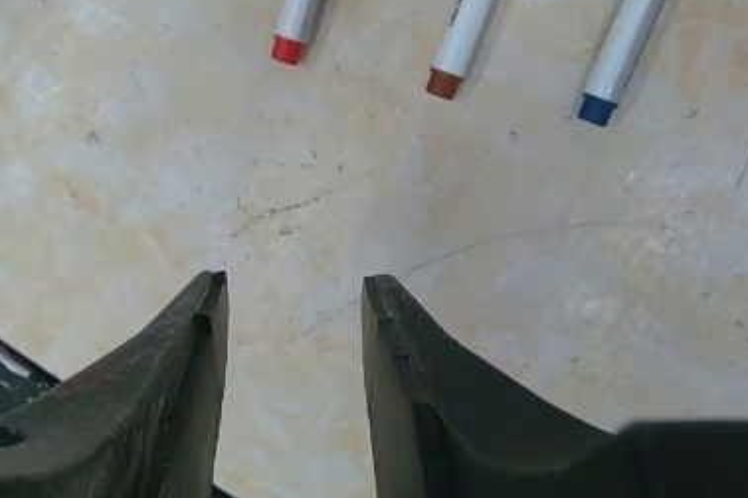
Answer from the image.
Would moving the gripper 60 mm in its pointing direction leave it still before the red cap located at (287, 52)? Write 1 for yes and 0 for no.
1
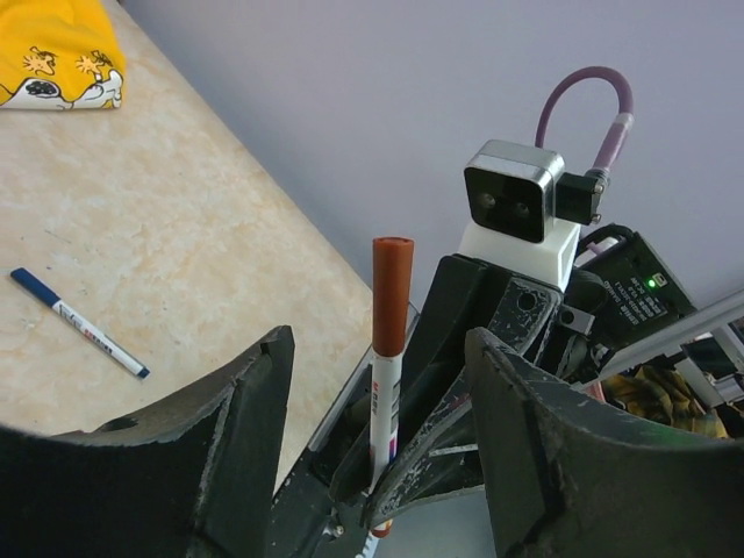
Would moving the gripper 90 mm in its pointing direction leave it still before the blue-ended pen located at (21, 276)? Write 1 for yes and 0 for no.
1
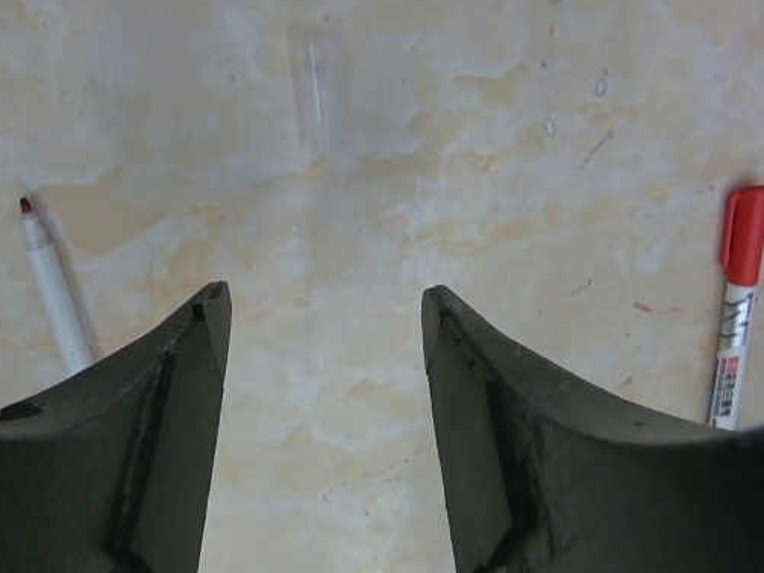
Would moving the gripper 14 mm in its pointing direction leave it still before the white pen located at (52, 284)? Write 1 for yes and 0 for no.
1
